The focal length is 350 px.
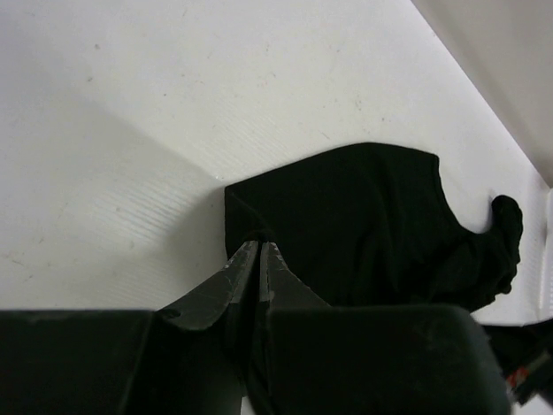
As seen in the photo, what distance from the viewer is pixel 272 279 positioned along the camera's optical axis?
0.098 m

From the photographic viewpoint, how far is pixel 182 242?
0.245 m

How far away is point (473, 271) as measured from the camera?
449 mm

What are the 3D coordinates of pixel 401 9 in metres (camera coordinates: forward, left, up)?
(0.450, -0.162, 0.257)

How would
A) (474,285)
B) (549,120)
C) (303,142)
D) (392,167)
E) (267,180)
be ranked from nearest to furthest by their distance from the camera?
(267,180)
(303,142)
(392,167)
(474,285)
(549,120)

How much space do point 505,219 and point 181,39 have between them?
1.688ft

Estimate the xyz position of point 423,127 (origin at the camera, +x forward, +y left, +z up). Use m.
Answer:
(0.448, -0.190, 0.103)

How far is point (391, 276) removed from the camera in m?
0.354

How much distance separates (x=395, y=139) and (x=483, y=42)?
0.259 m

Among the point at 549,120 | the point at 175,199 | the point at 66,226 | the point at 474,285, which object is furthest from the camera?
the point at 549,120

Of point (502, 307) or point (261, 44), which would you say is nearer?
point (261, 44)

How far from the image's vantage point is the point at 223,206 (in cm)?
26.8

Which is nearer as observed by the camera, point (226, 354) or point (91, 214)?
point (226, 354)

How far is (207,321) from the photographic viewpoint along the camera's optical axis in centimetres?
6.4

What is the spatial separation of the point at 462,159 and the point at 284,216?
1.115 feet

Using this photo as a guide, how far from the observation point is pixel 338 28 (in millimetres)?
373

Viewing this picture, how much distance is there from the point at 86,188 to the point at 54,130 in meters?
0.039

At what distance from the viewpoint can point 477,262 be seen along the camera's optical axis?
1.491 ft

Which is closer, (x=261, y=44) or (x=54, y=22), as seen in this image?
(x=54, y=22)

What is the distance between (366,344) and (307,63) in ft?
1.131

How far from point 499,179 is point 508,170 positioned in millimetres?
44

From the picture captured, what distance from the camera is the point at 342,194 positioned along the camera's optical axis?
0.340 m

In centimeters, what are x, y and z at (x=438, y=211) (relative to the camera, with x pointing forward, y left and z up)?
(43.9, -20.5, -0.5)
